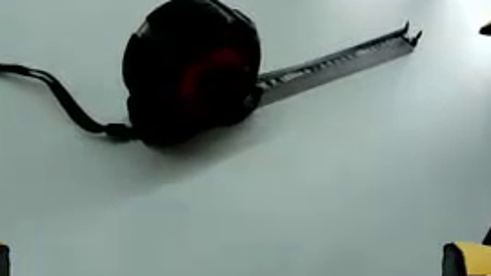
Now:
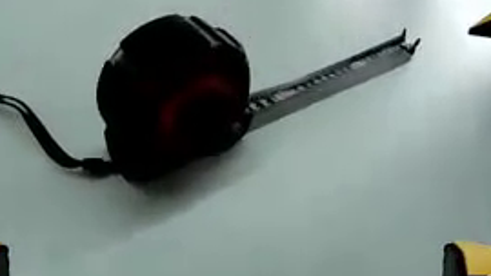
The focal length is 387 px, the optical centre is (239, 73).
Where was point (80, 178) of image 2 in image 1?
[104, 143]
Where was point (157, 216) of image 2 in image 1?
[173, 180]
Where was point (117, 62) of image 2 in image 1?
[143, 34]
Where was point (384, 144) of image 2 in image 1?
[386, 125]
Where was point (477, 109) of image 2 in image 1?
[477, 100]
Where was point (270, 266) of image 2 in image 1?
[277, 226]
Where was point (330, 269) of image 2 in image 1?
[333, 233]
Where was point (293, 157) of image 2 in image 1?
[300, 132]
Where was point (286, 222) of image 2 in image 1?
[293, 189]
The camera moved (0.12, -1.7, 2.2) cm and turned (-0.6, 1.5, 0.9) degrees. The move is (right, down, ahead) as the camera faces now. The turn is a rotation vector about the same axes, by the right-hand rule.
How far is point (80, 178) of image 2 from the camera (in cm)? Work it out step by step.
Match in image 1: (104, 143)
Lens distortion: too large to triangulate
Estimated depth ≈ 20.3 cm
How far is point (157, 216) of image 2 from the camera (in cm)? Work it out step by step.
Match in image 1: (173, 180)
Lens distortion: too large to triangulate
Estimated depth ≈ 19.6 cm
